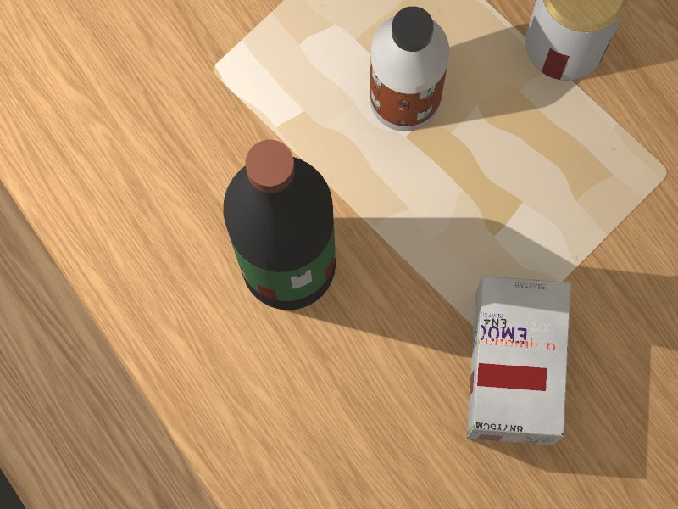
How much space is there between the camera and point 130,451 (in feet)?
6.966

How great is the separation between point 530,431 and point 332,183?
0.265m

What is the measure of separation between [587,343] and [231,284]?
0.945 feet

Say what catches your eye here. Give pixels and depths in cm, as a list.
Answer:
- box (519,360): 118.3 cm

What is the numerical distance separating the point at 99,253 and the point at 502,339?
335mm

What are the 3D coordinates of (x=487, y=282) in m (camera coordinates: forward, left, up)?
(1.196, -0.113, -0.021)

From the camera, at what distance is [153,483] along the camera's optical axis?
6.936ft

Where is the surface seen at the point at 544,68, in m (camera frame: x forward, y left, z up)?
(1.287, -0.167, 0.152)

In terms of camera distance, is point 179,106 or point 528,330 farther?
point 179,106

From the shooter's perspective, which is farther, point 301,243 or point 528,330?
point 528,330

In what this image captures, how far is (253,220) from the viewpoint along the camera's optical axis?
1.052 m

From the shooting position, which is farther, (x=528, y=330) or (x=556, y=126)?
(x=556, y=126)

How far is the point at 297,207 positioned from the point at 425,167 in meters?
0.266

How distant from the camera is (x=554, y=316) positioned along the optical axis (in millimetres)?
1190

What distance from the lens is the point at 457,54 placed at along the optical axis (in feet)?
4.290

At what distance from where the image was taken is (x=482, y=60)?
1.306 m

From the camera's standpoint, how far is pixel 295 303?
4.062ft

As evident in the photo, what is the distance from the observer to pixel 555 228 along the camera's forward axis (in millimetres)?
1275
